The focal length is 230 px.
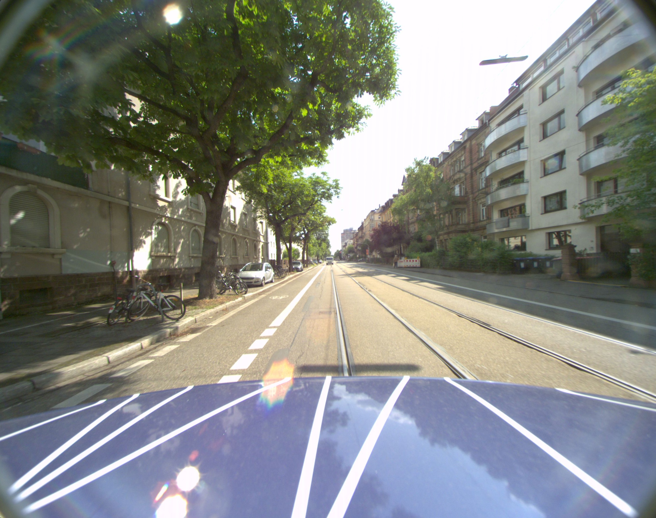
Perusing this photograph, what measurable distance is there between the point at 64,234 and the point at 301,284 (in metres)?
10.6

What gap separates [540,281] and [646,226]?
206 inches

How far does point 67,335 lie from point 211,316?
3022mm

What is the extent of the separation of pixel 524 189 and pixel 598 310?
56.8 feet

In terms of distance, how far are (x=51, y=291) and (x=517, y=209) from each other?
33135 mm

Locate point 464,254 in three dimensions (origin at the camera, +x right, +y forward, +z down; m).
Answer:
(11.41, 19.50, -0.62)

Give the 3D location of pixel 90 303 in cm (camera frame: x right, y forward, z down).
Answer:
(-870, 839, 151)

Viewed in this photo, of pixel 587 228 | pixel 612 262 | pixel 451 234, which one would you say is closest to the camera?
pixel 612 262

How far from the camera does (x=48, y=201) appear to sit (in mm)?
7240

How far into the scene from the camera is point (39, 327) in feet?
19.1

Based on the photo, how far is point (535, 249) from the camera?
19267 millimetres

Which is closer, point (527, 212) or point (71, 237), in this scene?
point (71, 237)

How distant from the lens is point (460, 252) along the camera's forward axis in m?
20.6

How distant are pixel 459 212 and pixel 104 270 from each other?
3452 centimetres

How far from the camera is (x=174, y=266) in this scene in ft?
42.8

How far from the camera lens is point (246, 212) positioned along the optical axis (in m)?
24.6

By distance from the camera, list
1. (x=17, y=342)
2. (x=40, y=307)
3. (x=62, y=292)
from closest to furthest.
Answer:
(x=17, y=342), (x=40, y=307), (x=62, y=292)

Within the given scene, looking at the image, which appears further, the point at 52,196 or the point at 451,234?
the point at 451,234

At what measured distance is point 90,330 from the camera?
570 centimetres

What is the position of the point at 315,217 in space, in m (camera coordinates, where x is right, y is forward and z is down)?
(-2.46, 40.56, -7.71)

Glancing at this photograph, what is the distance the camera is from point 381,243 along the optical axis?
146 ft

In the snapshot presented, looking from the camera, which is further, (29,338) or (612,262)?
(612,262)

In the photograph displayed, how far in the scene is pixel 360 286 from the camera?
13.4 meters
